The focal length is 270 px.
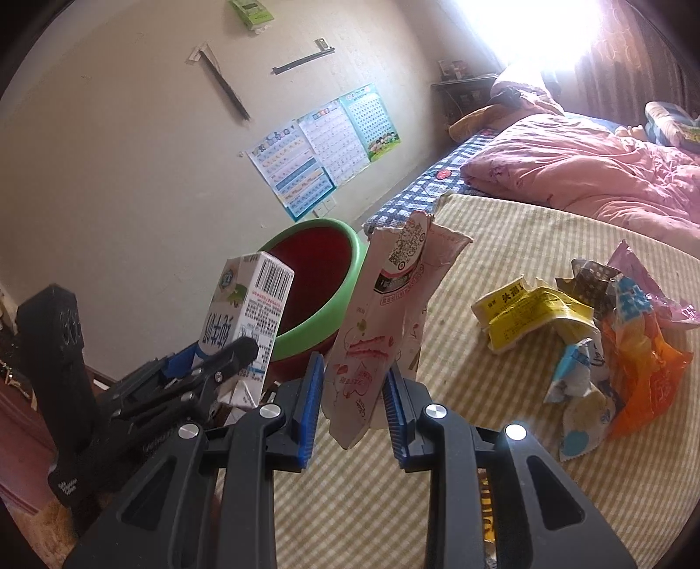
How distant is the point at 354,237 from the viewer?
33.1 centimetres

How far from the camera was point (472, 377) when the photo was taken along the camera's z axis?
20.4 cm

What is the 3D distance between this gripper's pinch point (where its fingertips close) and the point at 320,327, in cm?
14.0

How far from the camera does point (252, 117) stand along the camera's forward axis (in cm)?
124.4

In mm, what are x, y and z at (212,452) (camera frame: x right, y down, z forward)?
(-40, 45, 60)

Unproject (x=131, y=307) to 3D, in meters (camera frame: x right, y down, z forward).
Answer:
(-1.281, 0.064, 1.189)

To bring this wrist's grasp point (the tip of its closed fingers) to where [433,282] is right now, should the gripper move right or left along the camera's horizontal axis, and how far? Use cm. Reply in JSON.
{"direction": "right", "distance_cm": 3.0}

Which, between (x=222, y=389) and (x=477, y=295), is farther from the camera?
(x=477, y=295)

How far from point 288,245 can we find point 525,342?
36.8cm

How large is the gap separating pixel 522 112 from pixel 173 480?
173.9 cm

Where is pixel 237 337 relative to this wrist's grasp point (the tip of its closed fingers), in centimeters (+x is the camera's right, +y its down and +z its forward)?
(-7.5, -1.0, 3.4)

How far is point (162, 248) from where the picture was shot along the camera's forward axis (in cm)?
121.8

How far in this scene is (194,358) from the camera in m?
0.18

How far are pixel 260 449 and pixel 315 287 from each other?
0.42 meters

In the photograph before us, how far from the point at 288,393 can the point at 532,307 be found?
0.19 m

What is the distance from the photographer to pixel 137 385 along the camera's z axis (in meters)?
0.14

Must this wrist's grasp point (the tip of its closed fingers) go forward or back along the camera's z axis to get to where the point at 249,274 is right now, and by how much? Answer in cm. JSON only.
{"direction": "forward", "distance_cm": 4.8}

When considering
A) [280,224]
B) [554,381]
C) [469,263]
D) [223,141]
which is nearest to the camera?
[554,381]

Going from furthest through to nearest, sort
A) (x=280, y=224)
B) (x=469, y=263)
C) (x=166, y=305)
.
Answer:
(x=280, y=224)
(x=166, y=305)
(x=469, y=263)

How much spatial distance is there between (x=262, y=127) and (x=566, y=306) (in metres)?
1.68

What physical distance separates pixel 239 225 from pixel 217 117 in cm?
67.9

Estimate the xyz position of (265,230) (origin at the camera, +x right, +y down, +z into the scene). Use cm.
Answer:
(-52.5, -40.4, 157.2)

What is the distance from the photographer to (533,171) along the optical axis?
0.64 m

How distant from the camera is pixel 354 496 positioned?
177mm

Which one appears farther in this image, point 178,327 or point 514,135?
point 178,327

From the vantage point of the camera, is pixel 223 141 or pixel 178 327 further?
pixel 178 327

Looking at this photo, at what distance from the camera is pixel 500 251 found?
273mm
